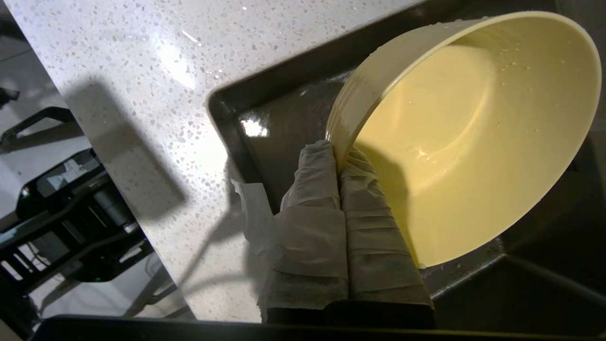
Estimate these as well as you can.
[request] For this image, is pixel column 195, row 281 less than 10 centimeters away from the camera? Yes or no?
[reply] no
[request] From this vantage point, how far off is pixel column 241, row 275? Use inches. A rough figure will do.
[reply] 11 inches from the camera.
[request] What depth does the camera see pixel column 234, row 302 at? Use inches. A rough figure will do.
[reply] The depth is 11 inches.
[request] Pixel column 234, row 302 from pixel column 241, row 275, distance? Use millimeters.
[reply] That's roughly 25 millimeters.
